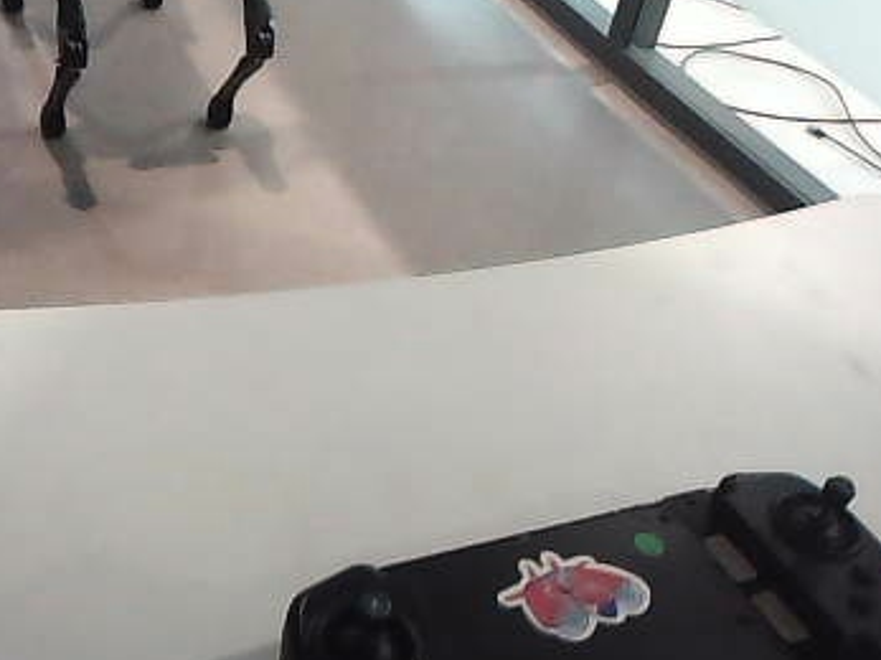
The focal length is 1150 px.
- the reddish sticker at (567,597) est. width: 0.036 metres
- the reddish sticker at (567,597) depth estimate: 0.374 metres
